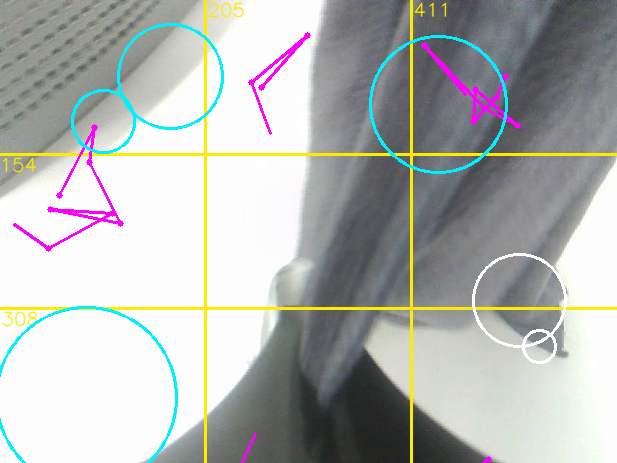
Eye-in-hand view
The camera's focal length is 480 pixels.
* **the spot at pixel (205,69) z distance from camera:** 34 centimetres.
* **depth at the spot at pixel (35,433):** 22 centimetres.
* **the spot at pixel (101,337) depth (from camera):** 24 centimetres.
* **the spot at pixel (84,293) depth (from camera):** 25 centimetres.
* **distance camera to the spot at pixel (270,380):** 8 centimetres.
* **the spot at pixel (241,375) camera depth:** 23 centimetres.
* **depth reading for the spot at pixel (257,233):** 27 centimetres.
